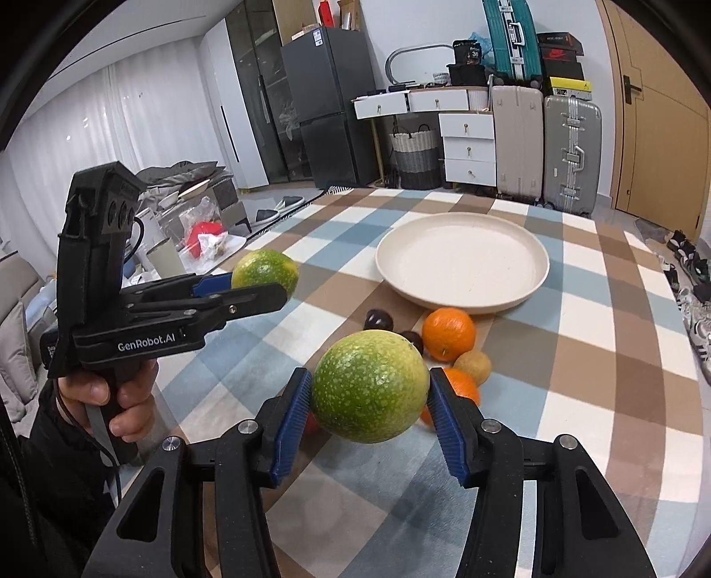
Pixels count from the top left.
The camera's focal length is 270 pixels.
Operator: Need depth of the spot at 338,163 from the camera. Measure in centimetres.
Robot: Around 203 cm.
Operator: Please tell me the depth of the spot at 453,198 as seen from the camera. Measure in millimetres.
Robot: It's roughly 480 mm from the lens.
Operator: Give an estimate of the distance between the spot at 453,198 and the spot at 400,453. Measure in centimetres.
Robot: Estimated: 47 cm.
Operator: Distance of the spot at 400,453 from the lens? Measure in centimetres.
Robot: Roughly 16 cm from the viewpoint.
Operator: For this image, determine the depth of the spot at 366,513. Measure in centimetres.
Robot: Close to 14 cm.
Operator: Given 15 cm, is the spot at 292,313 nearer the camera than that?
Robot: No.
